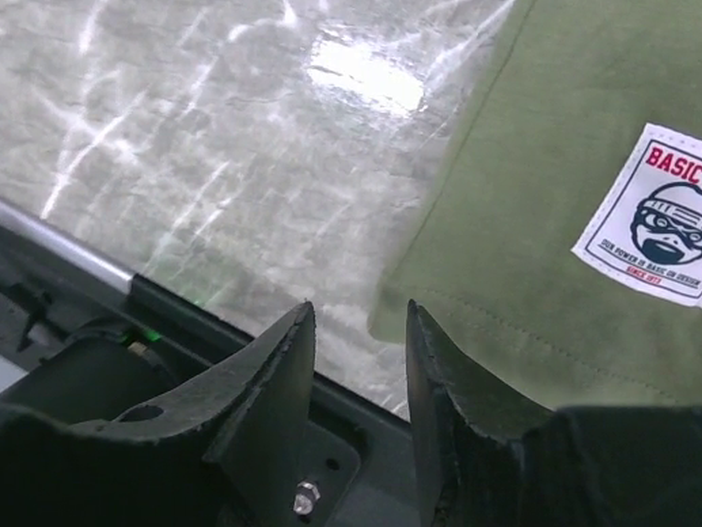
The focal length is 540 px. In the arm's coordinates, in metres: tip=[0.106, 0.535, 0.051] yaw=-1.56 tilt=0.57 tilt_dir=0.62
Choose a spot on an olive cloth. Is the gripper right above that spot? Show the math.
Olive cloth: pixel (636, 27)
Where the gripper would land: (398, 269)
Offset right in the image ≈ 0.061 m
Offset up in the image ≈ 0.075 m
Image right, in the arm's axes = (cos(yaw), sin(yaw)) = (cos(-1.56), sin(-1.56)) = (0.011, -1.000)
Image up, in the arm's axes = (-sin(yaw), cos(yaw)) = (1.000, 0.011)
Move = offset right × image right + offset up × image up = 0.061 × (0.011, -1.000) + 0.075 × (1.000, 0.011) = (0.076, -0.060) m
New position = tip + move = (0.106, 0.535) + (0.076, -0.060) = (0.182, 0.475) m
Length of the move = √(0.076² + (-0.060)²) = 0.097 m
Lined up (within 0.02 m)? 0.097 ≥ 0.02, so no
